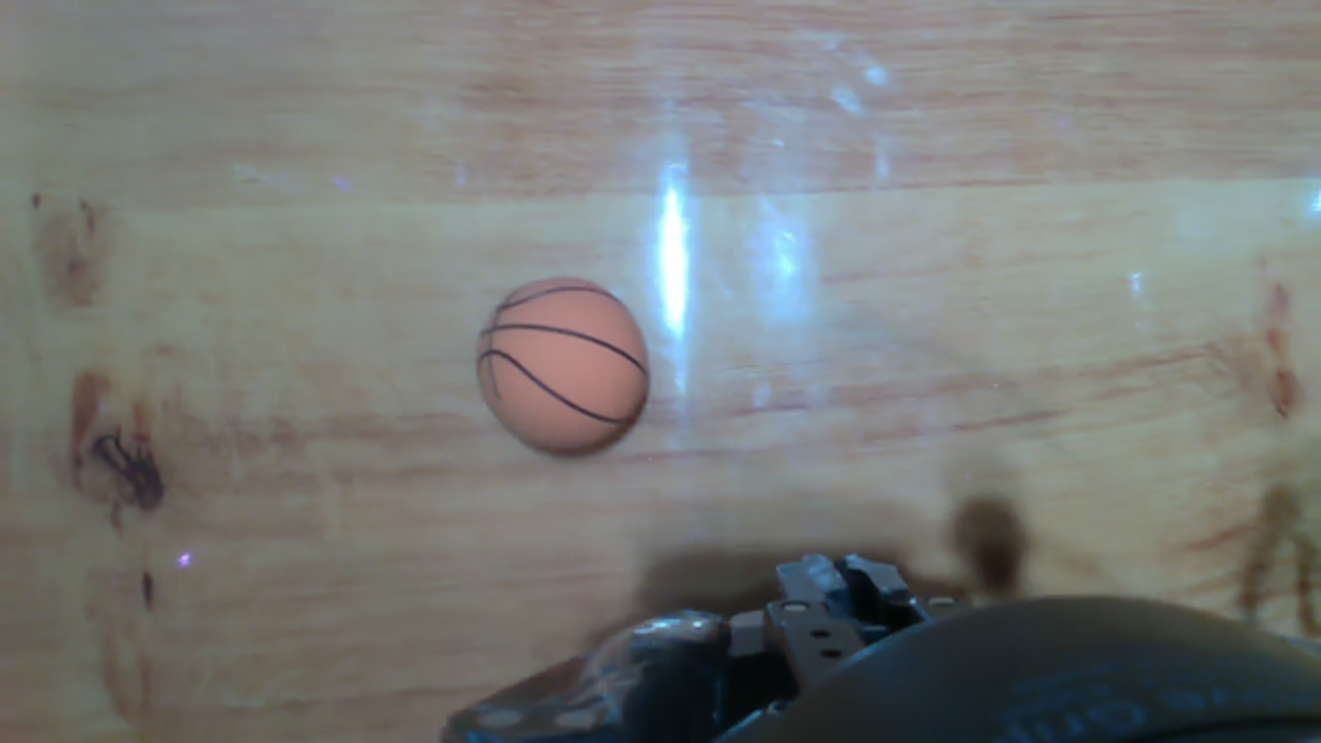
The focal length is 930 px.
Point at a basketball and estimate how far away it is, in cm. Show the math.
Pixel: (562, 349)
Endpoints: (563, 279), (563, 450)
Apparent span = 450 − 279 = 171 px
Real span ≈ 5.9 cm
Distance from the camera = focal length × real span ÷ apparent span = 930 × 5.9 ÷ 171 = 32.1 cm
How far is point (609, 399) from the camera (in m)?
0.32
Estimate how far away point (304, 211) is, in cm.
36.7
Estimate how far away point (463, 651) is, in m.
0.36
